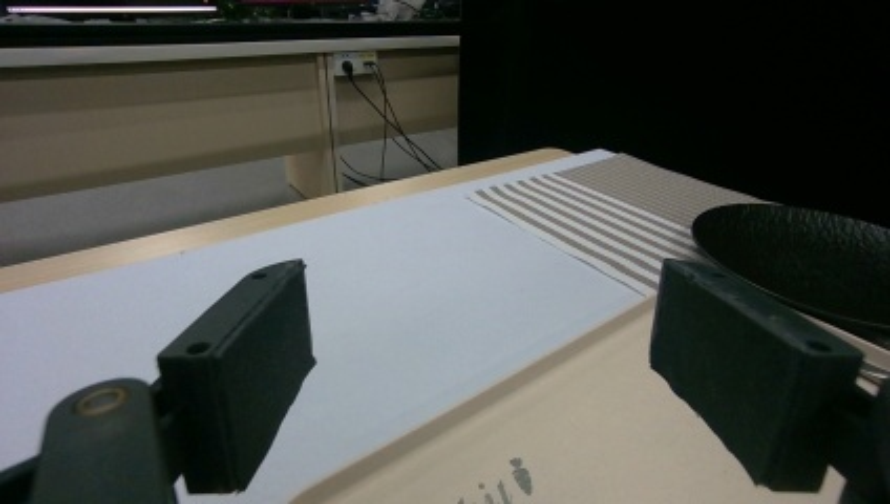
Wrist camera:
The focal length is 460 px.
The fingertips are 15 cm off the table.
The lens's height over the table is 21 cm.
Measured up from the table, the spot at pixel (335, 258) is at 0 cm.
